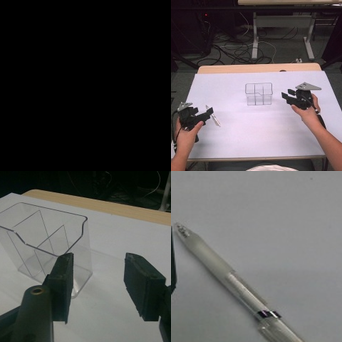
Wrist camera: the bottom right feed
From the camera, how far is the pen at (248, 303)? Roughly is fine.
=> roughly 172 mm
is the camera less than 300 mm away from pixel (240, 224)
=> yes
Distance to pixel (299, 183) exceeds distance to pixel (294, 321) by how much? Roughly is fine.
=> roughly 82 mm
How far from the camera would you say pixel (181, 216) is? Roughly is fine.
=> roughly 203 mm
